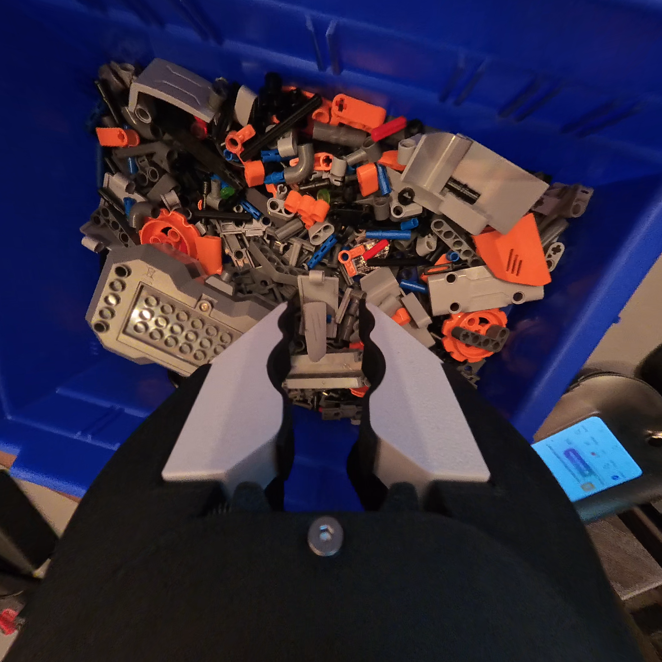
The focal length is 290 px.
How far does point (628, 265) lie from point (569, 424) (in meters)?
0.11

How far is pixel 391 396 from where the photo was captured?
81mm

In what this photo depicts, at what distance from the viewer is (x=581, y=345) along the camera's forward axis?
0.14m

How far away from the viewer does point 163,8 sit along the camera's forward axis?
10.0cm

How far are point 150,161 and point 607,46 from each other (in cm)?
19.1

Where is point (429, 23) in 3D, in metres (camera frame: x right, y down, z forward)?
(0.026, -0.081, 0.078)

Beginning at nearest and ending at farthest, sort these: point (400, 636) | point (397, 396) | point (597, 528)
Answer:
point (400, 636) < point (397, 396) < point (597, 528)

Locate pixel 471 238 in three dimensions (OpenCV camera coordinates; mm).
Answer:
(75, -50, 158)

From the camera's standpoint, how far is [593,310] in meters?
0.13

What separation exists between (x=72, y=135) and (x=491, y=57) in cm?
19.4

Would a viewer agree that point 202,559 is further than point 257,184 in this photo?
No

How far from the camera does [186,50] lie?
0.12 meters

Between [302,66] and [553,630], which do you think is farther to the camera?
[302,66]

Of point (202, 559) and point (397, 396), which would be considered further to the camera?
point (397, 396)

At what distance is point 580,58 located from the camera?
3.03 inches

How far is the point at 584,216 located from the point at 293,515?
0.608 ft

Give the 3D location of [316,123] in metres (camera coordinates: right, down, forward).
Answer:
(-0.007, -0.091, 0.128)

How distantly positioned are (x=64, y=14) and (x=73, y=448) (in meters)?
0.20

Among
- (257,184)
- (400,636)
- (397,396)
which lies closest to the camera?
(400,636)

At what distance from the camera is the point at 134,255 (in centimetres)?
13.9

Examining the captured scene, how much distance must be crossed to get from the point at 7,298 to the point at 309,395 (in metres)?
0.17

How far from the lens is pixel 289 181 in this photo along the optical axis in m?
0.14

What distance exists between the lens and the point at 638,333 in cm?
18.1
